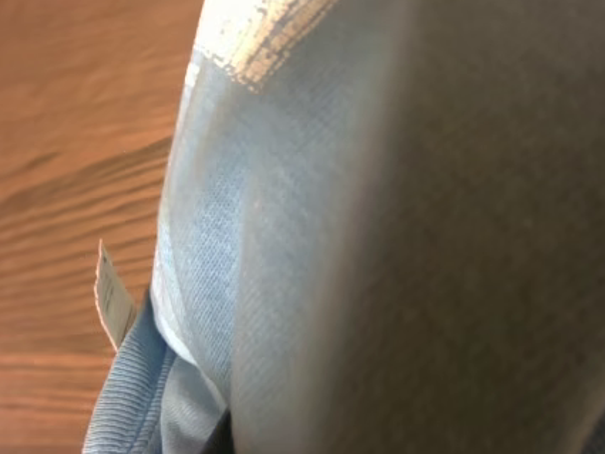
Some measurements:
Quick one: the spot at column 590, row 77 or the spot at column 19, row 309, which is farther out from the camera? spot at column 19, row 309
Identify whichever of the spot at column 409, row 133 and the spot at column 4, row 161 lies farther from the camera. spot at column 4, row 161
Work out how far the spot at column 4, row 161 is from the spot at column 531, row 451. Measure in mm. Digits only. 285
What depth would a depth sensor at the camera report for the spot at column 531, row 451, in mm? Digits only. 55
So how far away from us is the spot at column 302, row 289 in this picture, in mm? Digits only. 71
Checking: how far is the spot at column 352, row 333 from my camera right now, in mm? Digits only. 63
